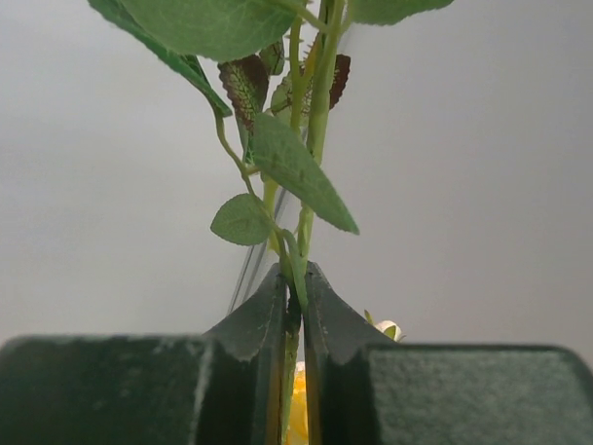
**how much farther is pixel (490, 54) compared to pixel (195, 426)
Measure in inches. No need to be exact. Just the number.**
16

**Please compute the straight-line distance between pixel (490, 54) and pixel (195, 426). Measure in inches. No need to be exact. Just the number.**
21

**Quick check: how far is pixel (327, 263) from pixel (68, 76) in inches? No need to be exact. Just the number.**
19

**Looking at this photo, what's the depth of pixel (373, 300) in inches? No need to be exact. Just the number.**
22

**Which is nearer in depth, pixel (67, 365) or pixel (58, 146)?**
pixel (67, 365)

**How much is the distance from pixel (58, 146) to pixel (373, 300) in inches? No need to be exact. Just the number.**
21

